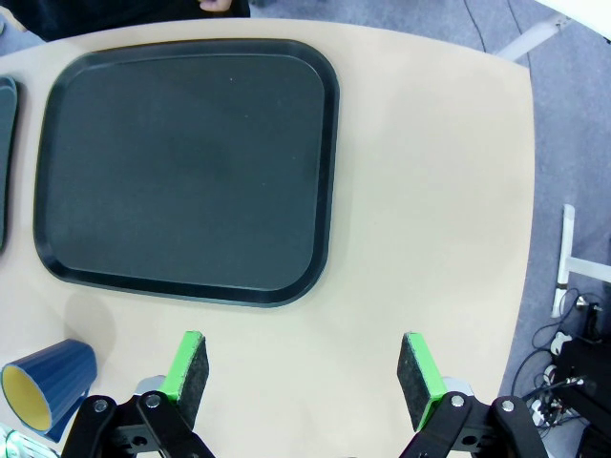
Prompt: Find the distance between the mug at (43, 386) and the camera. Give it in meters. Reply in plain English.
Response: Seen from the camera, the mug at (43, 386) lies at a depth of 0.237 meters.

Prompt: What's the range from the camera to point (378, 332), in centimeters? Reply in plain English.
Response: Relative to the camera, point (378, 332) sits at a depth of 35.1 centimeters.

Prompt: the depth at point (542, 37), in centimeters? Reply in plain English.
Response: The depth of point (542, 37) is 51.9 centimeters.

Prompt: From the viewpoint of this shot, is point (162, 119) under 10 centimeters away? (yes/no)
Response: no

